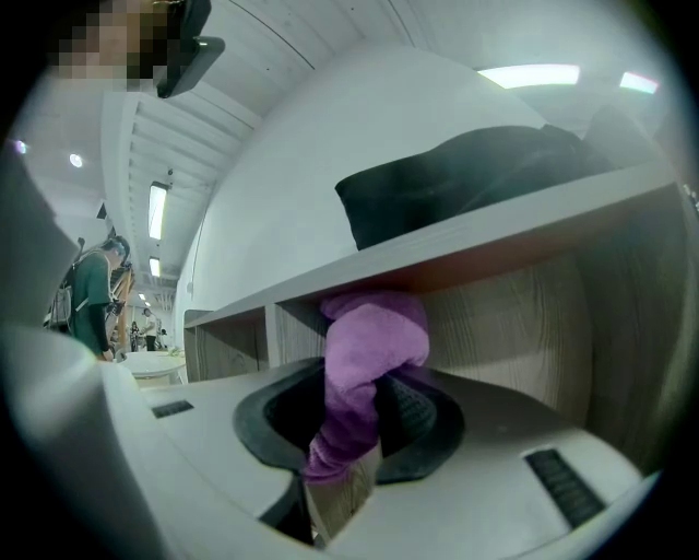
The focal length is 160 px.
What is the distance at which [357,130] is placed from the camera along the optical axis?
0.922 feet

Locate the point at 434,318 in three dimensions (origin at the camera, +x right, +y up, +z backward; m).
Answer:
(0.089, -0.046, -0.161)

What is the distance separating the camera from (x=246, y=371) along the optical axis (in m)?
0.301

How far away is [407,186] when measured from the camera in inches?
4.57

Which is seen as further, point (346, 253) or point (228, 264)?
point (228, 264)

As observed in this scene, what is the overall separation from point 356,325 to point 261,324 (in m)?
0.332

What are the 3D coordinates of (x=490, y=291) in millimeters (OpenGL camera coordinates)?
(140, -16, -134)

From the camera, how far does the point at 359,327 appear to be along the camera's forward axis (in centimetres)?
8.9

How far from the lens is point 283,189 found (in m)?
0.388

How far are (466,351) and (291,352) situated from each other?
163 millimetres

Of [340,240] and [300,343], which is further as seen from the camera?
[340,240]

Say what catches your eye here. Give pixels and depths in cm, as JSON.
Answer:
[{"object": "purple cloth", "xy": [371, 339], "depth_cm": 8.4}]

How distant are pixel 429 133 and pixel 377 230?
223 mm

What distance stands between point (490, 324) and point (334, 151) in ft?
1.311

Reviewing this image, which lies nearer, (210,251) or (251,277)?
(251,277)

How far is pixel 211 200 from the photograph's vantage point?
1.228 metres

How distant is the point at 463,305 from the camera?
0.147 metres

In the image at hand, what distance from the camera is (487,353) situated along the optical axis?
0.125m
